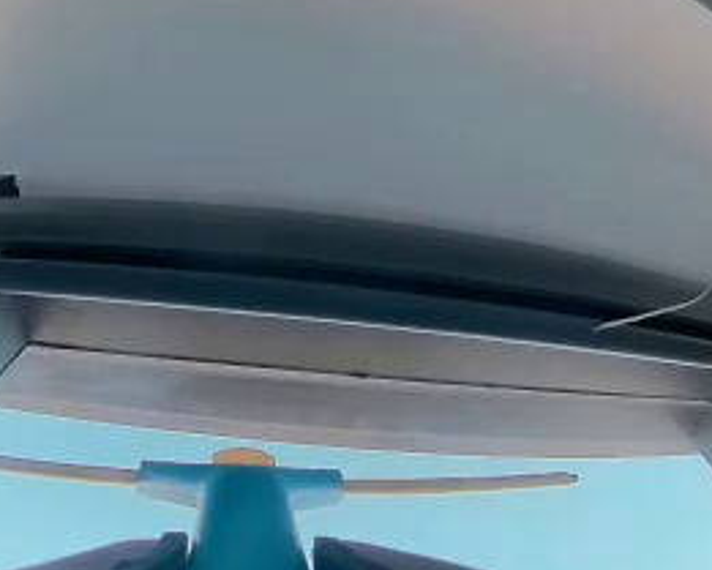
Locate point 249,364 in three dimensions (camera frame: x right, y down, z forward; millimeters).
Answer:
(-77, 58, 292)

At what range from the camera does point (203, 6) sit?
10.31 inches

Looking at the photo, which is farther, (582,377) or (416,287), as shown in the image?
(582,377)

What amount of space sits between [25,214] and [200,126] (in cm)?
14.7

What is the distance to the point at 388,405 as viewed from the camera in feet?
1.117

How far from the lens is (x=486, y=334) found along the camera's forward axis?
0.787ft

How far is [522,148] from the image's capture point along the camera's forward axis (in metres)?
0.350

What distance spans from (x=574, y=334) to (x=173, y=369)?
0.906ft

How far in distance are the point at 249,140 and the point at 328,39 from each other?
0.096 meters

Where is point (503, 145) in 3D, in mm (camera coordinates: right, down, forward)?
(124, -115, 346)

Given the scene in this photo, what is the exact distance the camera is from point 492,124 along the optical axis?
1.106ft

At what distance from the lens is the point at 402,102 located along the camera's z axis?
1.043 ft

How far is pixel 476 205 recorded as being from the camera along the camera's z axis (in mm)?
362

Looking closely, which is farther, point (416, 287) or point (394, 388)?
point (394, 388)

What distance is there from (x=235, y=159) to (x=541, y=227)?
10.80 inches

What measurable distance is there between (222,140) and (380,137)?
0.402ft

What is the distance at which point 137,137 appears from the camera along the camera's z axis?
0.942 ft

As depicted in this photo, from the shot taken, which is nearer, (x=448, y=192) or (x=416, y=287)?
(x=416, y=287)

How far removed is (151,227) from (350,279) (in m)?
0.118

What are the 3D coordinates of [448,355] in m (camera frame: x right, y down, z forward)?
(0.070, 0.052, 0.311)

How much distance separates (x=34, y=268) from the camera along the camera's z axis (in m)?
0.182
